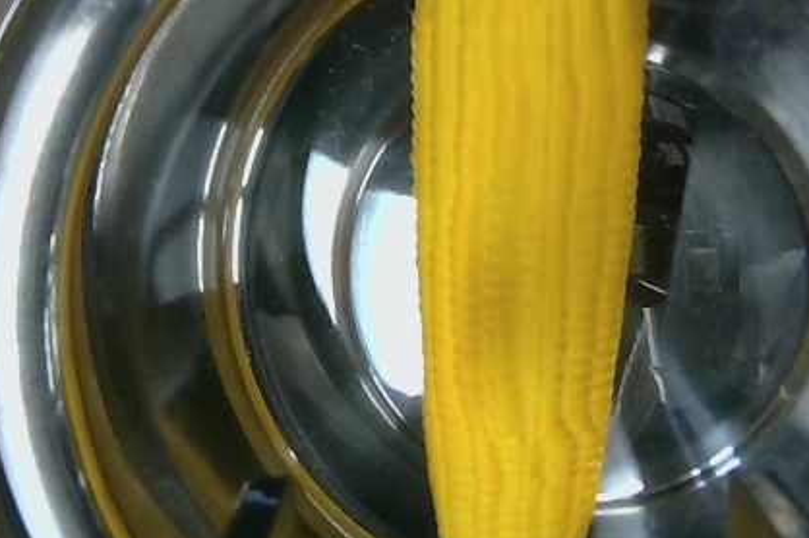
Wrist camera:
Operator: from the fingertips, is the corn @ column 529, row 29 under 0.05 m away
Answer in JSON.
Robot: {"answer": false}
